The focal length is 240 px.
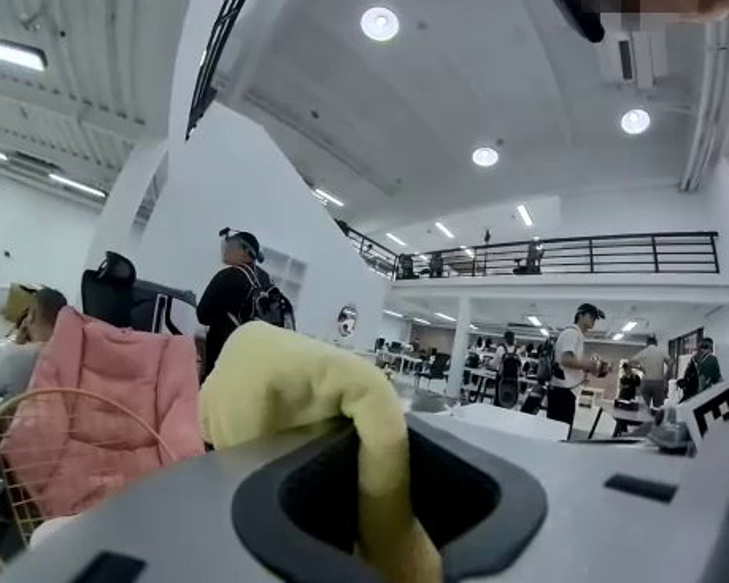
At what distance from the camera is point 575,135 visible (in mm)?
3745

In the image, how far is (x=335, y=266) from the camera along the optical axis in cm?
399.9

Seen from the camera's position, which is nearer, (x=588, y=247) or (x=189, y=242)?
(x=189, y=242)

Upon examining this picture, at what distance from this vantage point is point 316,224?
12.193 ft

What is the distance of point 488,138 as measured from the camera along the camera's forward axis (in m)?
4.919

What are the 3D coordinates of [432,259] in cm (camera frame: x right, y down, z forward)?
(203.4, -96.6, 696.6)

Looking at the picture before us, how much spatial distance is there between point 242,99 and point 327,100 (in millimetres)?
2204

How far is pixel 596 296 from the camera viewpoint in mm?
3381

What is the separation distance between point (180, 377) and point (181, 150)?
9.493 feet

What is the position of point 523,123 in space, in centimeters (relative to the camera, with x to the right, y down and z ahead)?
(349.7, -386.8, 412.8)

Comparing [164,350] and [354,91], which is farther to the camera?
[354,91]

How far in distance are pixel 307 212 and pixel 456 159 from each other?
15.614 feet

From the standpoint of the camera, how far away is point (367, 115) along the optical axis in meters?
5.261

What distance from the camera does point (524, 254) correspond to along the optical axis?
5074mm

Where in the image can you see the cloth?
(315, 413)

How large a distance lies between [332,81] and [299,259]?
4.317 metres

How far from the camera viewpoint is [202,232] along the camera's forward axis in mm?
2615

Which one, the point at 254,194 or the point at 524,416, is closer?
the point at 524,416
